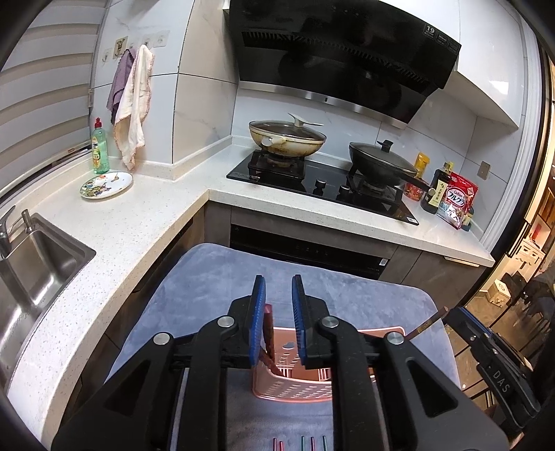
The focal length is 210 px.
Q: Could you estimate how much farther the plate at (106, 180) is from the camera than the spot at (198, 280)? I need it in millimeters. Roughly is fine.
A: Compared with the spot at (198, 280), the plate at (106, 180) is farther from the lens by 132 millimetres.
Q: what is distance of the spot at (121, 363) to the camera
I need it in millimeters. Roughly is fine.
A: The depth of the spot at (121, 363) is 219 millimetres.
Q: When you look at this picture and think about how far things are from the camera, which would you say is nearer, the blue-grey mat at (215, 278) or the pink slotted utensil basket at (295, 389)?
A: Comparing how far the blue-grey mat at (215, 278) and the pink slotted utensil basket at (295, 389) are from the camera, the nearer is the pink slotted utensil basket.
